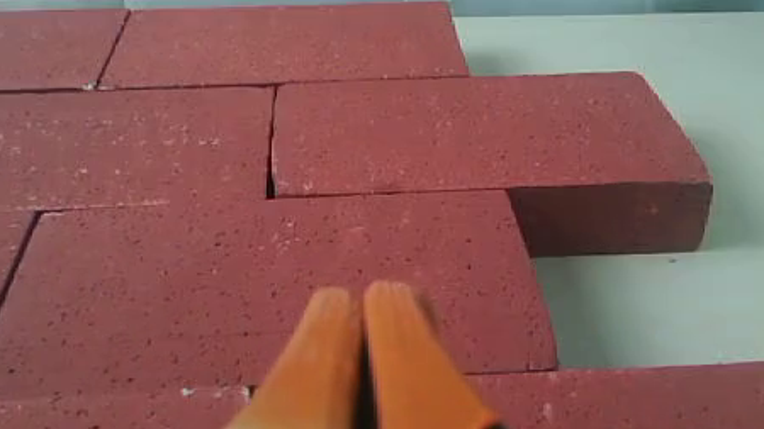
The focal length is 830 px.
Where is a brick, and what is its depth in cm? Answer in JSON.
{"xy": [601, 173], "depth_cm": 44.4}
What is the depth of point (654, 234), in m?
0.457
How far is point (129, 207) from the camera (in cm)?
42.5
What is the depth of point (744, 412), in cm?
31.6
